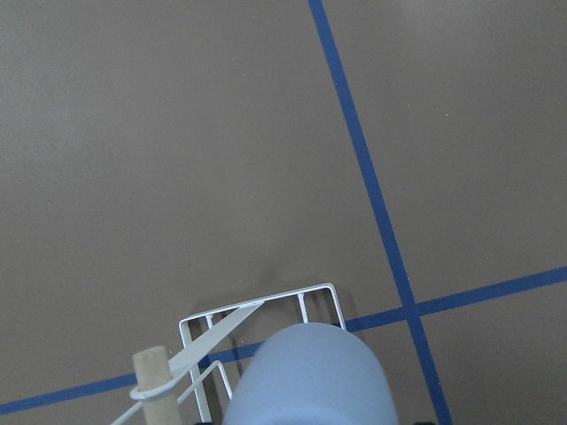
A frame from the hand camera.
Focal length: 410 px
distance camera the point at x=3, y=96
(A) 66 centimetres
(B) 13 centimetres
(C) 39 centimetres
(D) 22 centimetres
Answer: (C) 39 centimetres
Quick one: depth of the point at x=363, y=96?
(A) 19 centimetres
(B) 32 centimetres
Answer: (B) 32 centimetres
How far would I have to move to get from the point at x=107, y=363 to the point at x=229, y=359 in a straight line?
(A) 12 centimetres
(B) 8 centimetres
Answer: (A) 12 centimetres
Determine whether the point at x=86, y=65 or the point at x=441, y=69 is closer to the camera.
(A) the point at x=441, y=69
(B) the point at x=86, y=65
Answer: (A) the point at x=441, y=69
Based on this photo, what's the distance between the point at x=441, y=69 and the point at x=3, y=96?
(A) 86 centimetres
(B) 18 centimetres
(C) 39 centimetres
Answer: (C) 39 centimetres
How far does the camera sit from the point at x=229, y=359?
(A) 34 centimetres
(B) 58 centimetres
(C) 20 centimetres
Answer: (A) 34 centimetres
